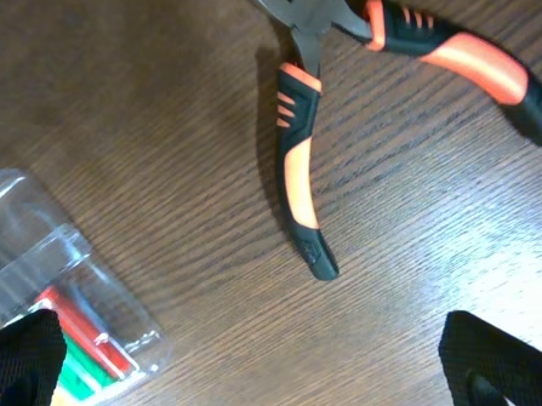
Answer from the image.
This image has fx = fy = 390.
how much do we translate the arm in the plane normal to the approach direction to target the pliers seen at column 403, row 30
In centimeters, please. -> right by 5 cm and up by 6 cm
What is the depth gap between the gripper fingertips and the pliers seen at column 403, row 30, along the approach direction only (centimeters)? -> approx. 8 cm
